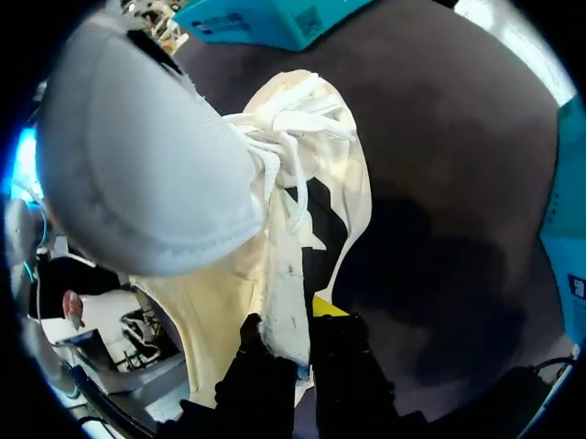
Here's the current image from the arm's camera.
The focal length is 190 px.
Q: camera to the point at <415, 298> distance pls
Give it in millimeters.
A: It's 167 mm away.
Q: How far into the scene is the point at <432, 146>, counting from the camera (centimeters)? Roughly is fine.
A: Roughly 15 cm.
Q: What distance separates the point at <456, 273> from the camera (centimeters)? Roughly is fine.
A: The point at <456, 273> sits about 15 cm away.
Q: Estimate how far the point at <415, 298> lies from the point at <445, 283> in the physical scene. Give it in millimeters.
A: It comes to 37 mm.
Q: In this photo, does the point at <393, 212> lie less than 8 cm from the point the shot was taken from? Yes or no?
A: no
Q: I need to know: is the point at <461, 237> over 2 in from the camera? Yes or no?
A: yes
